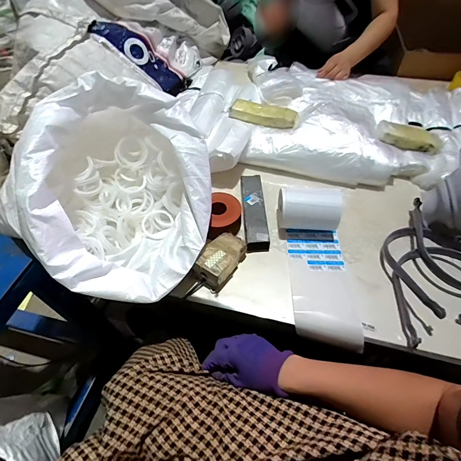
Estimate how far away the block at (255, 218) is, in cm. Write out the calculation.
Edge pixels: (249, 175), (259, 252)
Real size: about 17.2 cm
Size in the image = sqrt((259 - 249)^2 + (252 - 175)^2) = 78 px
Focal length: about 290 px
Depth = focal length * real size / size in the image = 290 * 17.2 / 78 = 63.9 cm
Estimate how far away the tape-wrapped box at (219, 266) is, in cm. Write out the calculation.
Edge pixels: (240, 238), (205, 285)
Real size: about 11.4 cm
Size in the image = sqrt((240 - 205)^2 + (285 - 238)^2) = 59 px
Depth = focal length * real size / size in the image = 290 * 11.4 / 59 = 56.0 cm
